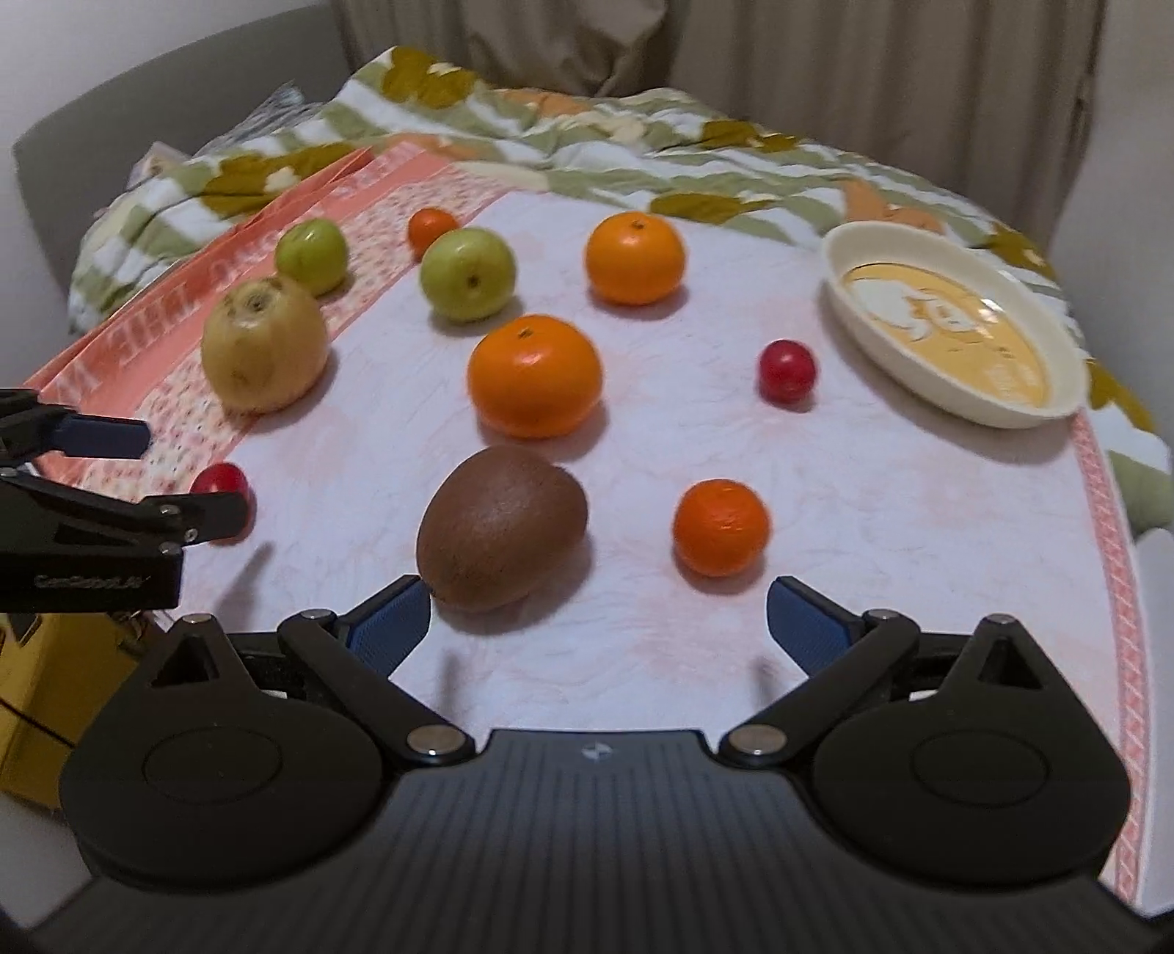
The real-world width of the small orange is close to 4 cm.
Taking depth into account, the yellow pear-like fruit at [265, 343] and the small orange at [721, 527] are 22 cm apart.
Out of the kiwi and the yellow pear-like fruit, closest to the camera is the kiwi.
